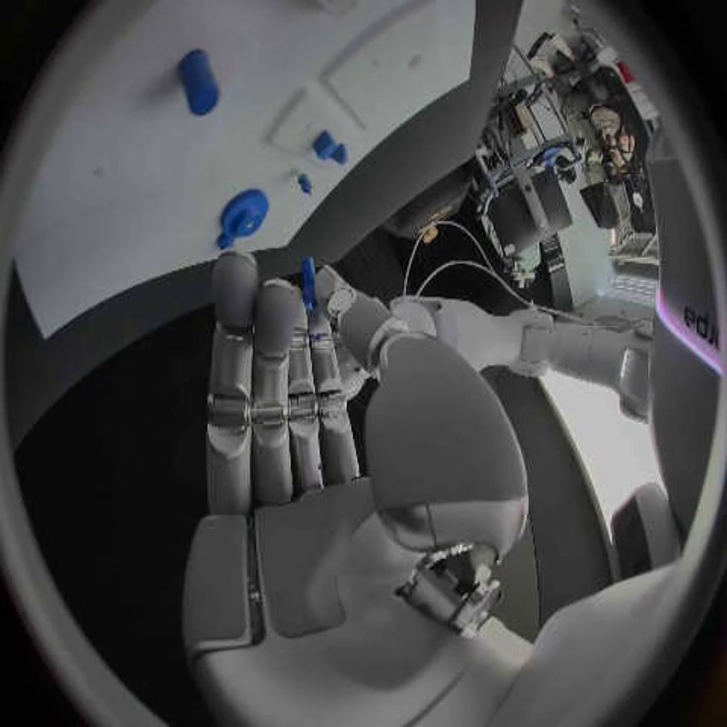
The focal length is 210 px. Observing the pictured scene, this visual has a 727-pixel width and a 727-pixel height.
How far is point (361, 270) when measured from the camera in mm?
1657

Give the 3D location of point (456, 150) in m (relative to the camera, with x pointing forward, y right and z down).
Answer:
(0.374, 0.253, -0.433)

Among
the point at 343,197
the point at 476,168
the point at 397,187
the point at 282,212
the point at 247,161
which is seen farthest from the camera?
the point at 476,168

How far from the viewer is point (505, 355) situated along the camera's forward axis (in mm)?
315

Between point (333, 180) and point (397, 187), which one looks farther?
point (397, 187)

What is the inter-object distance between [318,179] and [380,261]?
2030mm

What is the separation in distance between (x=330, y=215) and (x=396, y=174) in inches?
6.47

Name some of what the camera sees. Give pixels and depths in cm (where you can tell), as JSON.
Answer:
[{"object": "small blue pin", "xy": [308, 282]}, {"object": "wrists", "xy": [243, 211], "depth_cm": 18.2}]

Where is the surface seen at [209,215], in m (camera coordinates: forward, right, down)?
(0.162, -0.158, -0.126)

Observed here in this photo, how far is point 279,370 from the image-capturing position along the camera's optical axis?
89mm

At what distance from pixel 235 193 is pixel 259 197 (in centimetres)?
2.8

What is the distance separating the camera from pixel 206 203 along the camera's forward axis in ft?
0.479

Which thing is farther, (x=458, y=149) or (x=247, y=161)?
(x=458, y=149)

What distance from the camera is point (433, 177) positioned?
498mm

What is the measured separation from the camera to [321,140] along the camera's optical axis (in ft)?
0.526

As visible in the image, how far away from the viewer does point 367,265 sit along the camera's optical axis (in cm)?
180.2

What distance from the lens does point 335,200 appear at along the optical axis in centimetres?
33.8

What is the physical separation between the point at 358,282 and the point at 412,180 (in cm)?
112.2
